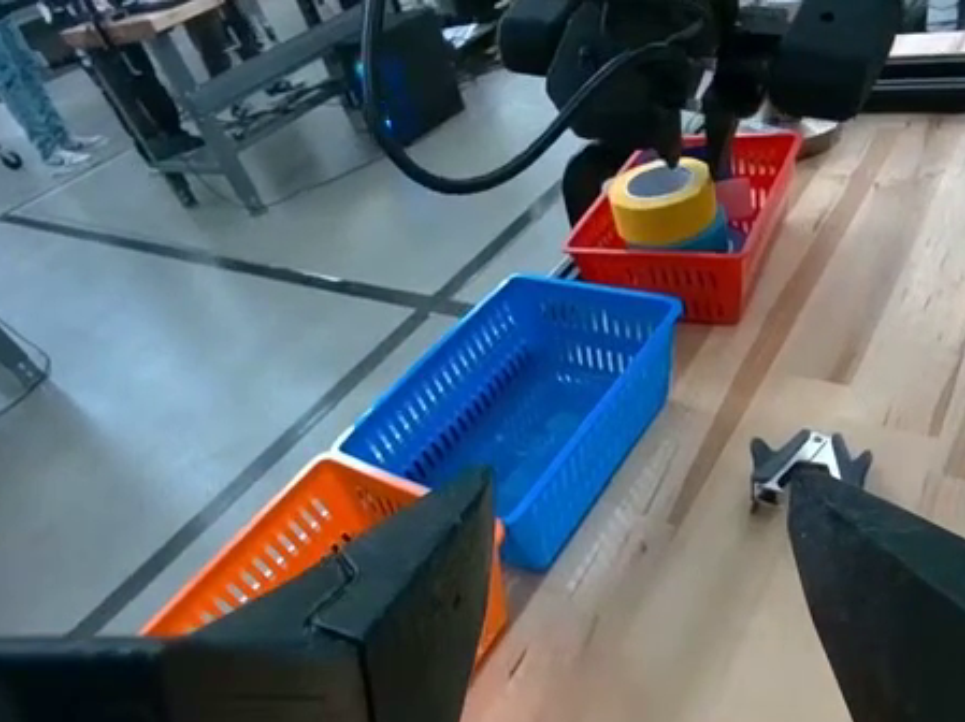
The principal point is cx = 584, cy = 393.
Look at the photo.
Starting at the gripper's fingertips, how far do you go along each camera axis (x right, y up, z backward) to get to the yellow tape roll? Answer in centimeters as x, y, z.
(3.4, 13.2, -28.8)
